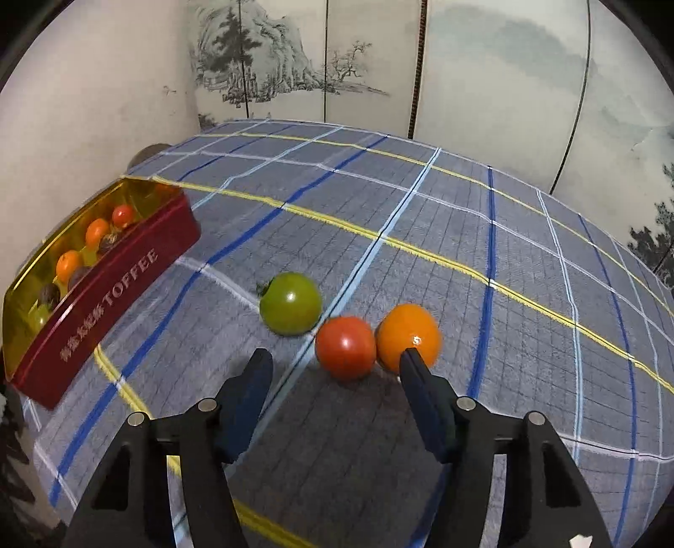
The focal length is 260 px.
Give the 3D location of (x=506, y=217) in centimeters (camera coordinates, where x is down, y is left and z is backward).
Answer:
(-8.8, -21.9, -27.1)

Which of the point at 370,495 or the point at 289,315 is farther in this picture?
the point at 289,315

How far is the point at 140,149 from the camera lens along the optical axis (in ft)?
3.73

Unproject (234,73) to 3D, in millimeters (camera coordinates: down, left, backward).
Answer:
(-1170, 552, -988)

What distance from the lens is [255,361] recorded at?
98 millimetres

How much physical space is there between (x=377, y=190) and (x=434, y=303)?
16.7 cm

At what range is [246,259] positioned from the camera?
20.5 cm

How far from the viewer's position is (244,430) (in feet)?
0.24

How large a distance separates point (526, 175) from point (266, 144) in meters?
0.75

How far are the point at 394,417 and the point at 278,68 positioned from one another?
1.40m

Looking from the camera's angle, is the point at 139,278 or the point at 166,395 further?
the point at 139,278

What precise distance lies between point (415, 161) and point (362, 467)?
40.1cm

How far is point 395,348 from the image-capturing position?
12.7 cm

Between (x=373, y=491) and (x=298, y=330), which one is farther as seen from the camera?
(x=298, y=330)

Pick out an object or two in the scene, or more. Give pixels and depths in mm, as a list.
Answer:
- round orange fruit (407,337): 127 mm
- green tomato (290,303): 143 mm
- blue plaid tablecloth (463,261): 210 mm
- round red tomato (346,347): 127 mm

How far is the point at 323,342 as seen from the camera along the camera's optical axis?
13.1 cm

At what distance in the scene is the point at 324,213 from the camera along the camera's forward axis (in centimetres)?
24.9

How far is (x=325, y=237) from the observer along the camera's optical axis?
0.22 meters
